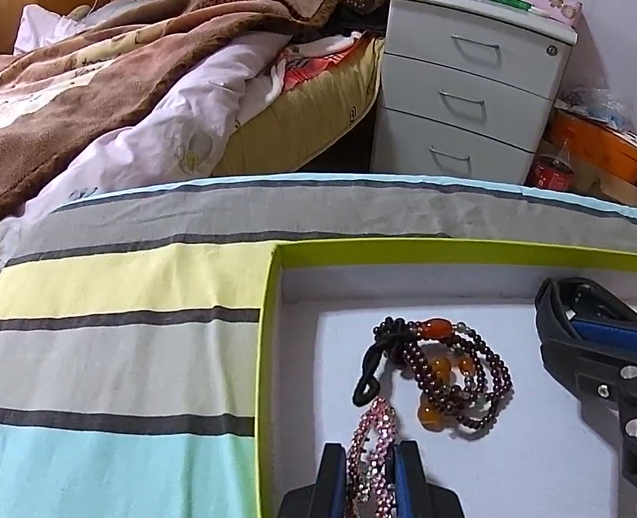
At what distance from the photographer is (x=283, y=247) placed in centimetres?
16.0

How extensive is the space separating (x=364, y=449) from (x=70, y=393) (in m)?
0.13

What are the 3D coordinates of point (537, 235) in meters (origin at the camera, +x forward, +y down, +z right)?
(0.225, -0.019, 0.131)

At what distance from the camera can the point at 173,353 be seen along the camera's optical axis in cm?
16.2

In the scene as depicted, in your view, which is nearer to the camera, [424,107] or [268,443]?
[268,443]

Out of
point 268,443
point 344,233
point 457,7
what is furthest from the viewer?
point 457,7

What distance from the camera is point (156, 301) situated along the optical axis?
183 mm

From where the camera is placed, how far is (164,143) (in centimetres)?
44.8

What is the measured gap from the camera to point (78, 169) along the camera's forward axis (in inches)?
15.24

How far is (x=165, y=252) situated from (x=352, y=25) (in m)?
0.91

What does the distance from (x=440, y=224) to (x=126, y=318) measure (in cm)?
17.0

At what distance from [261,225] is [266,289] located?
8.5cm

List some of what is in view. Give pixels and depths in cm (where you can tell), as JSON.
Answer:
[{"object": "cloth", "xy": [108, 371], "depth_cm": 15.5}, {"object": "dark garnet-coloured bead strand", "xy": [459, 383]}, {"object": "pink rhinestone hair clip", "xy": [370, 490], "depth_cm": 10.7}, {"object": "box", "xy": [266, 359], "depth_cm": 12.7}]

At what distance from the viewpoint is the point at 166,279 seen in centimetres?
19.3

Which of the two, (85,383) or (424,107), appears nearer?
(85,383)

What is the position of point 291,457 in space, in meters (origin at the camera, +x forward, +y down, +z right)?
(0.126, 0.066, -0.010)

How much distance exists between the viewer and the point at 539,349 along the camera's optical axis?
161 mm

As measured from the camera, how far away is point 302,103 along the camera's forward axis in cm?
73.8
